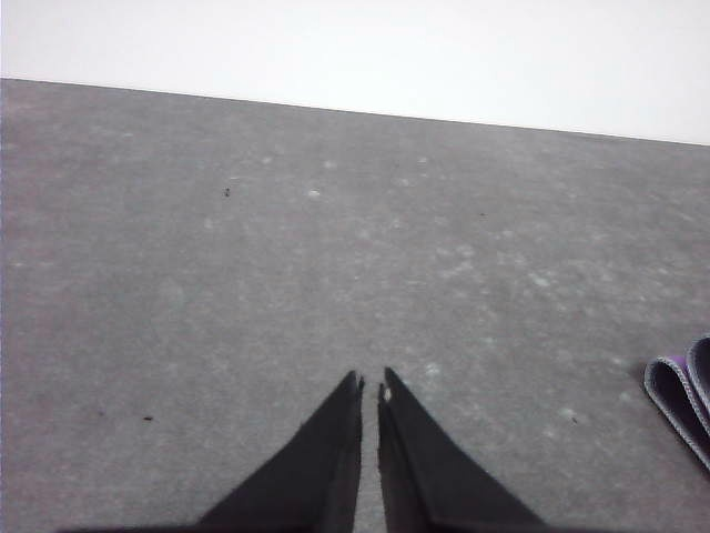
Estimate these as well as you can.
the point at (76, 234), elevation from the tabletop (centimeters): 0.0
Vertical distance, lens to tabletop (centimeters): 20.7
